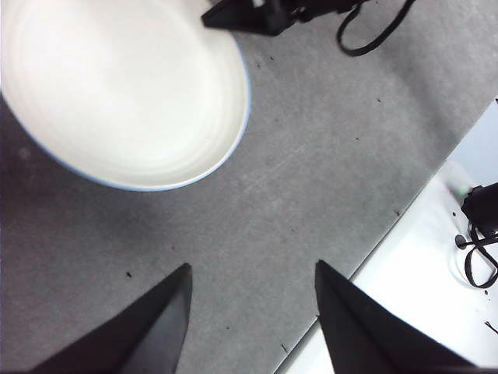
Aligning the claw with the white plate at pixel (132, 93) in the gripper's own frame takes 0.100 m to the left and 0.042 m up.
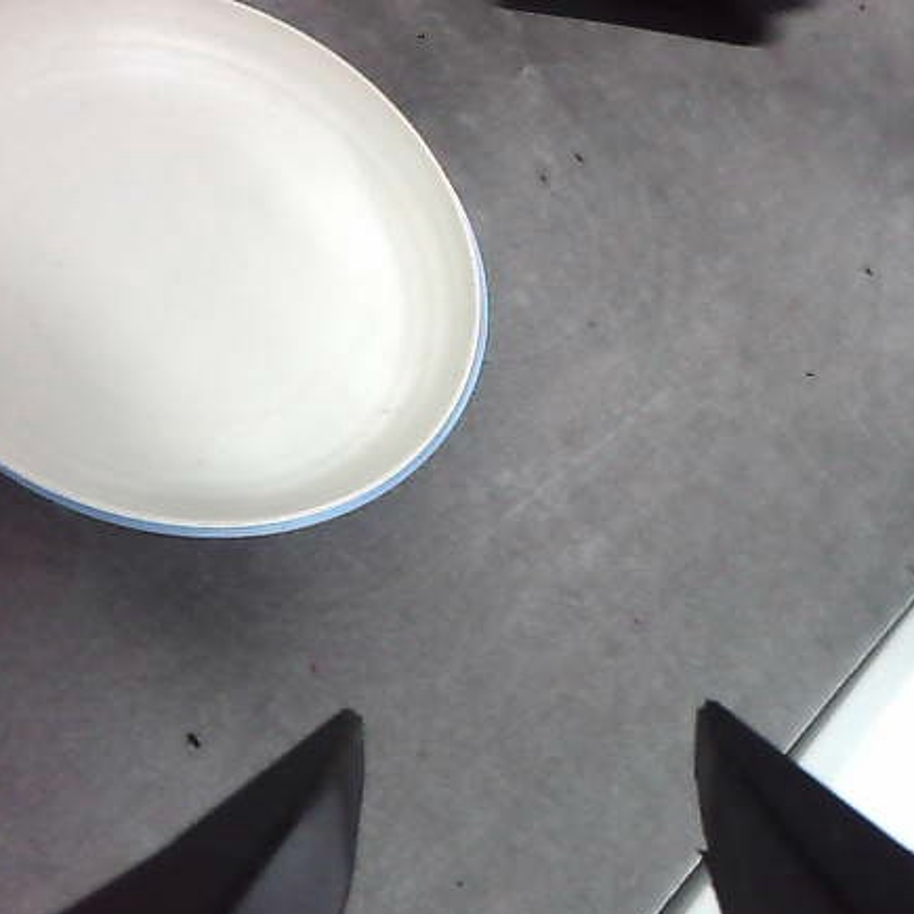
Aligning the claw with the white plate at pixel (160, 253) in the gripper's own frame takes 0.130 m to the left and 0.037 m up.
